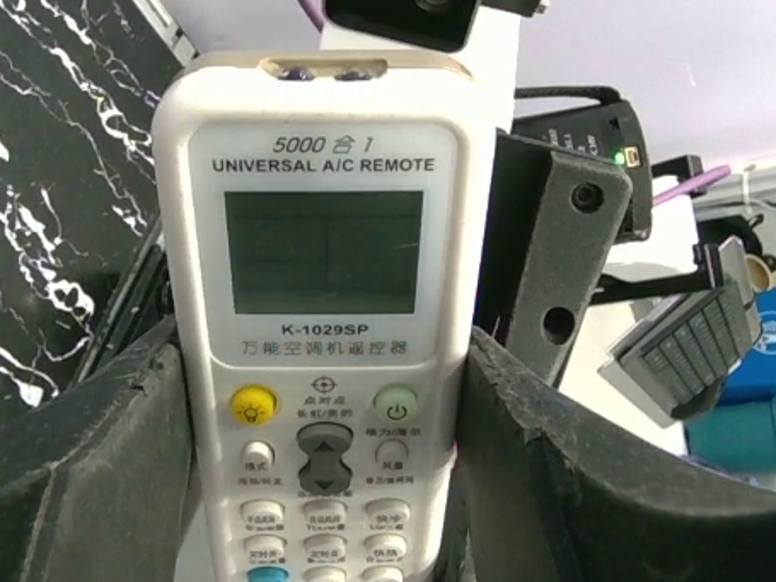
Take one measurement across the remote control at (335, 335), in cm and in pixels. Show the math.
Physical span ≈ 4.8 cm
Edge pixels: (181, 335), (469, 335)
Span in pixels = 469 - 181 = 288 px
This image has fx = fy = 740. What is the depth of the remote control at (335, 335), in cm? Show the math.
Depth = focal length * physical span / span in pixels = 740 * 4.8 / 288 = 12.3 cm
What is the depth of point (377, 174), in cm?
10.8
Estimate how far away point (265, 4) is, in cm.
72.1
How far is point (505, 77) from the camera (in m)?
0.210
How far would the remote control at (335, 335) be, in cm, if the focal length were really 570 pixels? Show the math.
Depth = focal length * physical span / span in pixels = 570 * 4.8 / 288 = 9.5 cm
